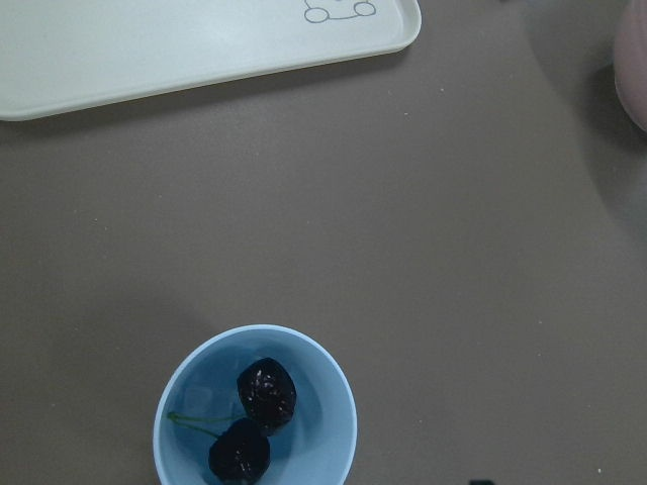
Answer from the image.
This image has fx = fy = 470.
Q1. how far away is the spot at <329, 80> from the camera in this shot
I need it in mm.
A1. Close to 321mm.

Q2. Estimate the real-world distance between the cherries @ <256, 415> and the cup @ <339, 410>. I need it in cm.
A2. Roughly 4.2cm.

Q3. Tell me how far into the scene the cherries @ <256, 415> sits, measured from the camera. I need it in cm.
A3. 21.8cm, roughly.

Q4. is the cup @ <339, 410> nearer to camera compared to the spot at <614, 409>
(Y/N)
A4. Y.

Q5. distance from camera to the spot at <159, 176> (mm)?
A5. That's 265mm.

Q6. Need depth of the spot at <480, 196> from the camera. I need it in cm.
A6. Somewhere near 34.3cm.

